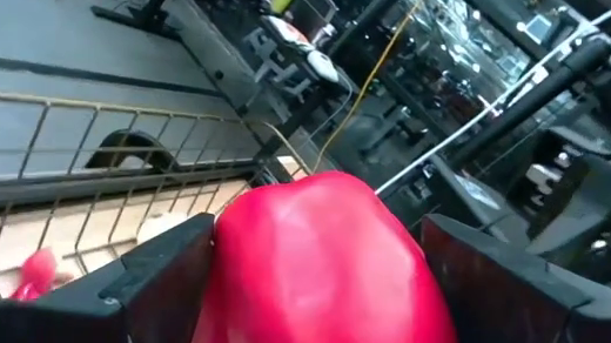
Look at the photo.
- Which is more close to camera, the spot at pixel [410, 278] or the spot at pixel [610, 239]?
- the spot at pixel [410, 278]
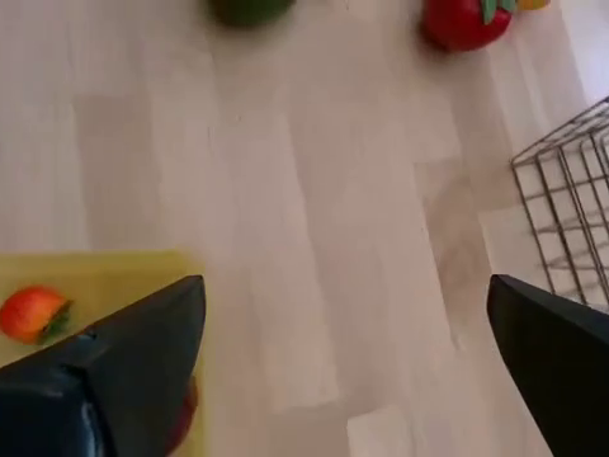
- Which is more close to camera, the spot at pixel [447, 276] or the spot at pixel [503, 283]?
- the spot at pixel [503, 283]
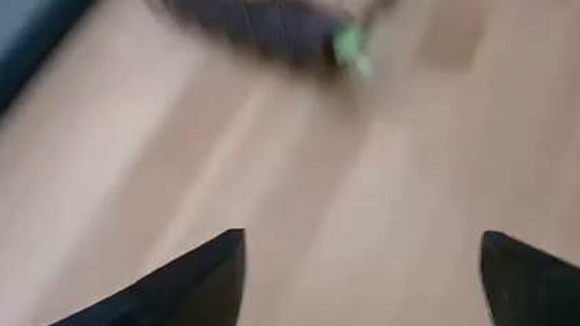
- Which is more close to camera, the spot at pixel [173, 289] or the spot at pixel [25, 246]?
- the spot at pixel [173, 289]
